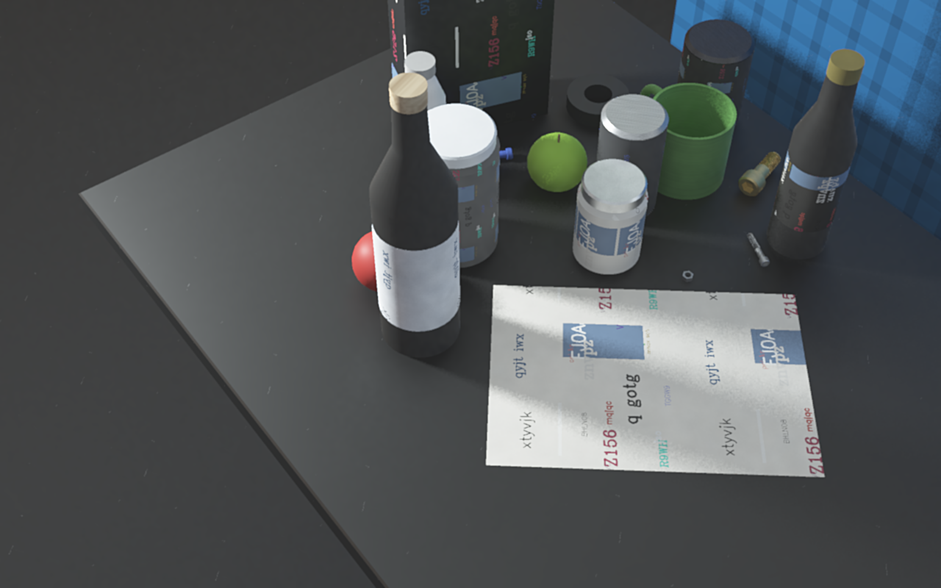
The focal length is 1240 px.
Input: Find the depth of the jar at pixel (610, 216). Measure in m. Use a full sentence.
Output: The distance from the camera to the jar at pixel (610, 216) comes out to 1.17 meters.
Input: Find the depth of the mug at pixel (689, 156). Measure in m. Use a full sentence.
Output: The distance from the camera to the mug at pixel (689, 156) comes out to 1.26 meters.
Input: Find the depth of the point at (704, 159). Measure in m. Use a full sentence.
Output: The distance from the camera to the point at (704, 159) comes out to 1.27 meters.
Input: Find the depth of the bottle at pixel (817, 163). Measure in m. Use a full sentence.
Output: The distance from the camera to the bottle at pixel (817, 163) comes out to 1.15 meters.
Input: Find the depth of the point at (786, 176). Measure in m. Use a full sentence.
Output: The distance from the camera to the point at (786, 176) comes out to 1.20 meters.
